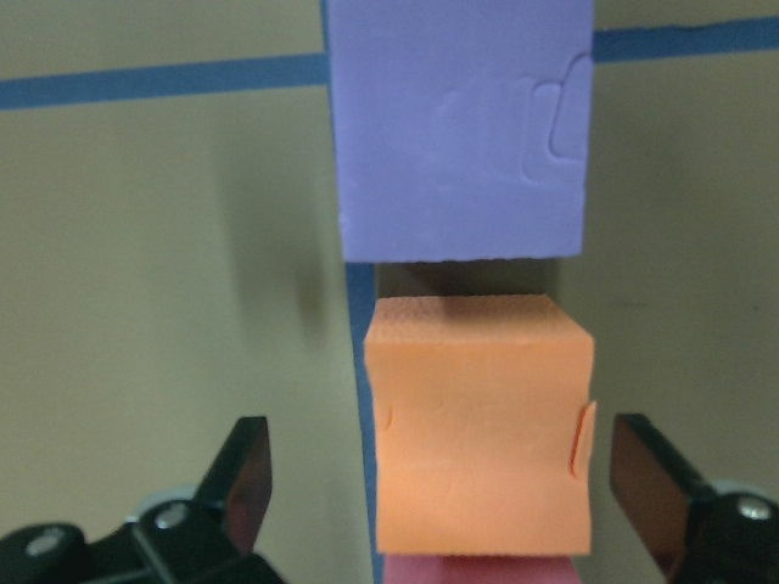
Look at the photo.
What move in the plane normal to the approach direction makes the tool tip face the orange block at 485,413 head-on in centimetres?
right 1.1, then up 0.9

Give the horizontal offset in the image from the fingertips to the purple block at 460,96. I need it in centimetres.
right 0.3

